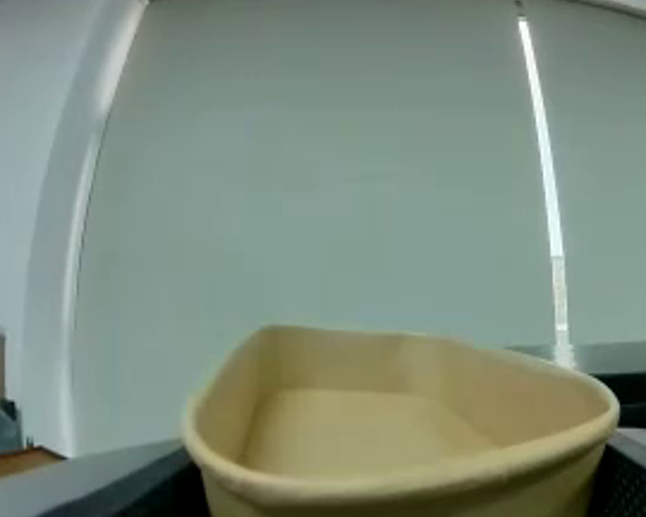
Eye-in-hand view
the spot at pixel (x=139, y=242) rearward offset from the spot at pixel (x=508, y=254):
0.7 feet
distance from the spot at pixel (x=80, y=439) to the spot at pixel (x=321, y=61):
5.5 feet
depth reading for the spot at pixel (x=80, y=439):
3.9 feet
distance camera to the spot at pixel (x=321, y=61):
4.2 feet
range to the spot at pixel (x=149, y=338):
3.9 feet
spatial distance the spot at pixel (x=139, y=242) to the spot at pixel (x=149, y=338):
1.1 feet
